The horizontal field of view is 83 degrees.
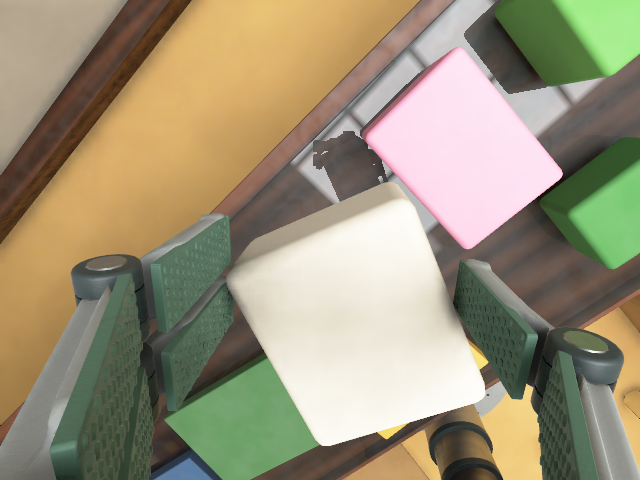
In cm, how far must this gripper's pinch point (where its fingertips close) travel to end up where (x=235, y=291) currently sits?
5.2

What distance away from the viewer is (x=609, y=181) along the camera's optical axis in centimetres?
41.9

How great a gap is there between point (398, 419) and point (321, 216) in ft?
0.382

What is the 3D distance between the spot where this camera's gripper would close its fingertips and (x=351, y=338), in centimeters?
2.7

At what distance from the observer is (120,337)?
0.089 m

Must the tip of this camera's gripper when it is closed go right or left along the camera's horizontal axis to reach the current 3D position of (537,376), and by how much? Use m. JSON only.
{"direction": "right", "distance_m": 0.062}

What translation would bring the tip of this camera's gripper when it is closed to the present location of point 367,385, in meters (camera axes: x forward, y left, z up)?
(0.016, -0.014, -0.052)

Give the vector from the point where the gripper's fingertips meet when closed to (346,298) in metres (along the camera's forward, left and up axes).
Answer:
(0.001, -0.002, -0.004)

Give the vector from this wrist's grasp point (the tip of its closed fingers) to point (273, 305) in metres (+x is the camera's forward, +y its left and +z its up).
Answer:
(0.005, 0.033, -0.008)

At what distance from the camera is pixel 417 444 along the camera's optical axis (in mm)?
1457

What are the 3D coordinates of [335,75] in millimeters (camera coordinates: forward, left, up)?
(1065, -45, 480)

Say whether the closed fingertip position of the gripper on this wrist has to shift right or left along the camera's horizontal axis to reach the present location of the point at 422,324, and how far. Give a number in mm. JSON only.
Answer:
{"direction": "right", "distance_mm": 39}

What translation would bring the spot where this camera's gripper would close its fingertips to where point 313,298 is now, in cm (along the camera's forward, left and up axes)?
(0.3, 1.3, -0.5)

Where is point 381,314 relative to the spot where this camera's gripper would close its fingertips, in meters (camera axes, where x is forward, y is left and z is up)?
(0.002, -0.019, -0.012)

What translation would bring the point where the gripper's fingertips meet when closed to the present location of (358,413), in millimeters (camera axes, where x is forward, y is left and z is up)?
(22, -10, -69)

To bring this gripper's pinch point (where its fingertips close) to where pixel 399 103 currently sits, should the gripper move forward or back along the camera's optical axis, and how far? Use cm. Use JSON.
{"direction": "forward", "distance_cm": 20.6}

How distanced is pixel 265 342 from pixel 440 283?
92 mm

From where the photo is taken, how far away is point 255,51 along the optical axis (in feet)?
3.483

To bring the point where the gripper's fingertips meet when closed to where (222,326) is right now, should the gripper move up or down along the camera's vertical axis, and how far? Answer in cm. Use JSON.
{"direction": "down", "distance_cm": 1.9}
